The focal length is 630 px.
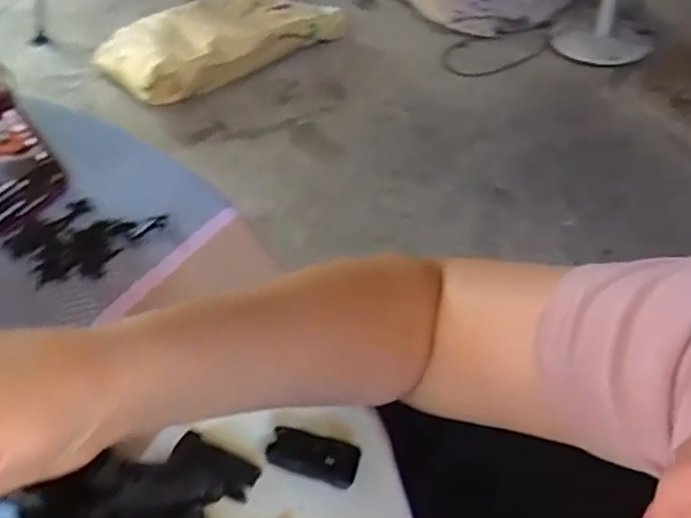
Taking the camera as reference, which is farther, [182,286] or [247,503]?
[182,286]

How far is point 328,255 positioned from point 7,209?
139.6 cm

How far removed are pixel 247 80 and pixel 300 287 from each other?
194.7cm

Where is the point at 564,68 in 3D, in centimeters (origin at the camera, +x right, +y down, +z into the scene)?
(80.4, -70.0, 231.5)

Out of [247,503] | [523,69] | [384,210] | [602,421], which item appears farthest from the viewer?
[523,69]

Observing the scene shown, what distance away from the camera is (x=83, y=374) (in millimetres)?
196

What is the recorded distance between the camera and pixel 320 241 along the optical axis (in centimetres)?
177.2

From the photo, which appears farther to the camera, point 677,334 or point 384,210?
point 384,210

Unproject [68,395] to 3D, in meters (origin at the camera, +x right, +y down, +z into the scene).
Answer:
(-0.084, 0.041, 0.191)

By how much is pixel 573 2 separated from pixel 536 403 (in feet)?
8.589

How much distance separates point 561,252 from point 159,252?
145.5cm

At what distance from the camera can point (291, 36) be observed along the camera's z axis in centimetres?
217.6

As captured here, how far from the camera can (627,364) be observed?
0.838 feet

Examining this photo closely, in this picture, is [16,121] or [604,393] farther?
[16,121]

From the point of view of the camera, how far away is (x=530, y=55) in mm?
2270

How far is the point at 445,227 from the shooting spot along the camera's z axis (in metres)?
1.662

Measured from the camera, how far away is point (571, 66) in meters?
2.272

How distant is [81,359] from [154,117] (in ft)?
6.214

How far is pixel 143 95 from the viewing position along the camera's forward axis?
1.939 meters

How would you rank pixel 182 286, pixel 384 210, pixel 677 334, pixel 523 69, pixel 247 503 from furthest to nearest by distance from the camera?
1. pixel 523 69
2. pixel 384 210
3. pixel 182 286
4. pixel 247 503
5. pixel 677 334

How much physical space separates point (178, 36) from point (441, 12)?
109.2cm

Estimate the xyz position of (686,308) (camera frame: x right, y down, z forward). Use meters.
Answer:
(0.132, 0.019, 0.244)

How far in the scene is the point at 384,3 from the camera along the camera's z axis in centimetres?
266.8
